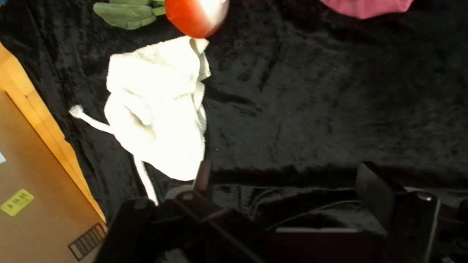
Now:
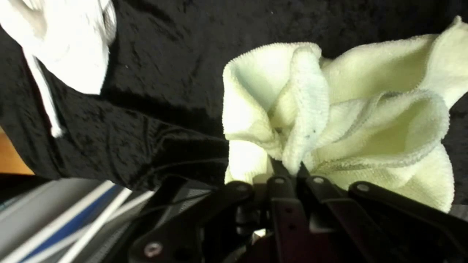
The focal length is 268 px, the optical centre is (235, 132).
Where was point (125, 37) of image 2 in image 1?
[214, 126]
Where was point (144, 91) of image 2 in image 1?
[234, 165]
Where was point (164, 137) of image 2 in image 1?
[257, 203]
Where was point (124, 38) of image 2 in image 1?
[213, 127]
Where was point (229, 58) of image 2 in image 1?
[307, 115]
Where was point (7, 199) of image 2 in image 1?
out of view
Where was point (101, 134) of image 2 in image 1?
hidden
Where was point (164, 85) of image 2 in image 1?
[252, 155]
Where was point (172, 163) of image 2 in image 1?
[273, 226]
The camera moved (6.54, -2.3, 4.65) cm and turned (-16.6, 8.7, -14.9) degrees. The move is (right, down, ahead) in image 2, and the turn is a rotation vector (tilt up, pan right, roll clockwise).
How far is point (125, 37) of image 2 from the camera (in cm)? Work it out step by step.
In image 1: (214, 126)
Lens distortion: small
Corrected for the turn = (214, 126) rotated by (16.6, -8.7, 14.9) degrees = (183, 34)
Shift in x = 183 - 125 = 58 px
Pixels from centre = 183 - 235 = -52 px
Depth = (focal length · move right - pixels from centre · move ahead) / shift = (268 · 6.54 - (-52) · 4.65) / 58 = (1752.72 - (-241.8)) / 58 = 1994.52 / 58 = 34.4 cm
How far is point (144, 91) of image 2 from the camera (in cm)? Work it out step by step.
In image 1: (234, 165)
Lens distortion: small
Corrected for the turn = (234, 165) rotated by (16.6, -8.7, 14.9) degrees = (195, 81)
Shift in x = 195 - 144 = 51 px
Pixels from centre = 195 - 235 = -40 px
Depth = (focal length · move right - pixels from centre · move ahead) / shift = (268 · 6.54 - (-40) · 4.65) / 51 = (1752.72 - (-186)) / 51 = 1938.72 / 51 = 38.0 cm
